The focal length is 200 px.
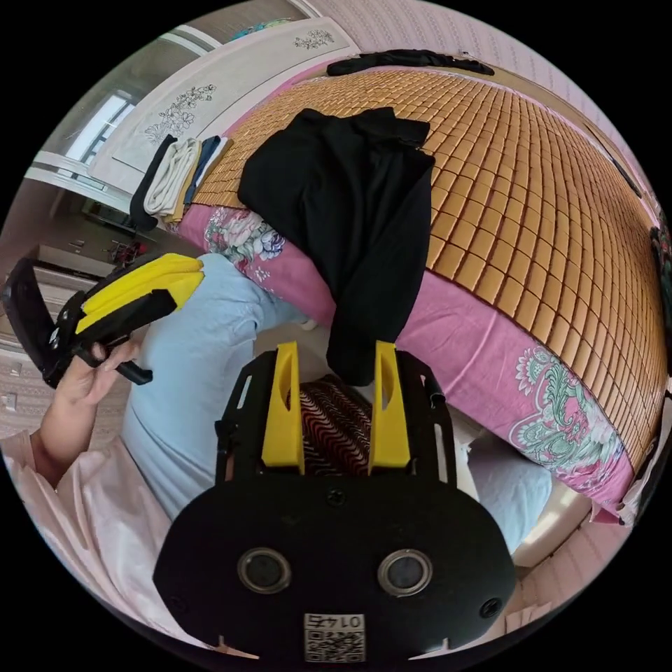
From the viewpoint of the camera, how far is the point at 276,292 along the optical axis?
25.7 cm

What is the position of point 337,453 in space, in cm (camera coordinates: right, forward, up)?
(0.1, 33.1, -20.4)

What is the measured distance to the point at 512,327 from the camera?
0.130 metres

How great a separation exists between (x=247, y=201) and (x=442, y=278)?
29.1cm

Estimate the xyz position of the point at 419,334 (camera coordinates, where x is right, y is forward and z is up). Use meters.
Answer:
(0.073, 0.165, 0.008)

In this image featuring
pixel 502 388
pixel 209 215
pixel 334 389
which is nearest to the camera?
pixel 502 388

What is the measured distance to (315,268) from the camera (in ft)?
0.701

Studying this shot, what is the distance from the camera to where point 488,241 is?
0.462 ft

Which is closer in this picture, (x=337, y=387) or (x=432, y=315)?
(x=432, y=315)

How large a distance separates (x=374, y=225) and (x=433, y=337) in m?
0.126

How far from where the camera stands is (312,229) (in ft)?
0.653

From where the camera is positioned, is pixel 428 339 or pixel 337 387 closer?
pixel 428 339

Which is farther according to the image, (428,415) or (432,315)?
(432,315)

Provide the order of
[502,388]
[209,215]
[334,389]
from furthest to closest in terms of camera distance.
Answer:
[334,389]
[209,215]
[502,388]

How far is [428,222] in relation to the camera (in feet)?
0.521

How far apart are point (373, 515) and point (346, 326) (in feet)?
0.517

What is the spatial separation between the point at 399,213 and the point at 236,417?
0.213 m

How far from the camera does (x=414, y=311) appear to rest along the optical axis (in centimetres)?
16.6

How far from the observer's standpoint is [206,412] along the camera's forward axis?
0.596ft

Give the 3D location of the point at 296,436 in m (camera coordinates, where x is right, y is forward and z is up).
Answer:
(-0.015, 0.065, -0.033)

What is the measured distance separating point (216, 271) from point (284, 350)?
10.11 inches

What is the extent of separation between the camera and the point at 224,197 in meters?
0.299

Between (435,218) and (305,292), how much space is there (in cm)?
16.7
